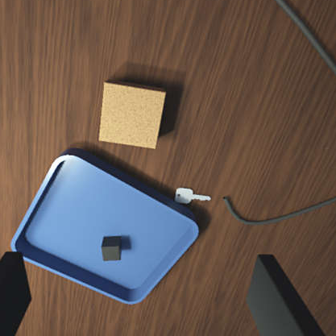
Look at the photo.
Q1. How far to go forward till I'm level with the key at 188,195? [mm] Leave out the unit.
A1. 258

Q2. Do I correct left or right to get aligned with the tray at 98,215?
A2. left

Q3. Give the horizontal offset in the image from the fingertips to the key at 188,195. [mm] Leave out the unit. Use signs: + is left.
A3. -65

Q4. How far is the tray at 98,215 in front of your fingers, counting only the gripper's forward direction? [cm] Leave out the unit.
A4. 25.8

